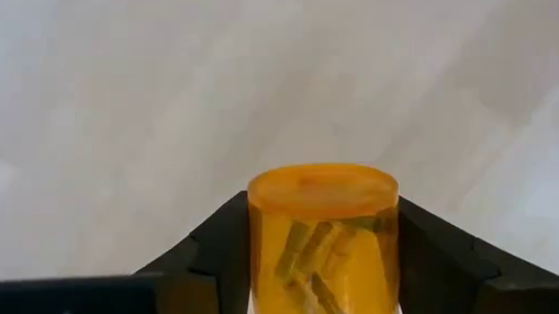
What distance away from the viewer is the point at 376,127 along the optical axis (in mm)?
165

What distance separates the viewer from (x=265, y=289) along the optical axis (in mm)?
83

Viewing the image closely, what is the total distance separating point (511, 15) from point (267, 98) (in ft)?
0.374

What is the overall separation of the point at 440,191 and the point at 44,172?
0.194 metres

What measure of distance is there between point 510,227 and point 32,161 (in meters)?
0.237

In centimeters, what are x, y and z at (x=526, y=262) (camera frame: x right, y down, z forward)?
(4.4, 1.9, 6.2)

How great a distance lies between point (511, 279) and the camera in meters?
0.056

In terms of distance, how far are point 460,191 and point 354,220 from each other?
11.7 centimetres

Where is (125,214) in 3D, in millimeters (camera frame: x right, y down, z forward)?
(-76, 29, 179)

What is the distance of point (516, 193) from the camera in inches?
6.64

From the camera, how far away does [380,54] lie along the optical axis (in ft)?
0.517

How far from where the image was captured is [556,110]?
0.160m

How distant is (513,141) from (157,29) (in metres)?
0.172

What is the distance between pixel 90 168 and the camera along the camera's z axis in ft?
0.573

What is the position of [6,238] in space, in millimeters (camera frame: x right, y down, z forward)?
(-140, 42, 184)

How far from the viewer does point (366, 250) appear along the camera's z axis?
7.9 cm

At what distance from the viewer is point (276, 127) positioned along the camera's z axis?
0.167 meters

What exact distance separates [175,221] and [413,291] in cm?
12.7
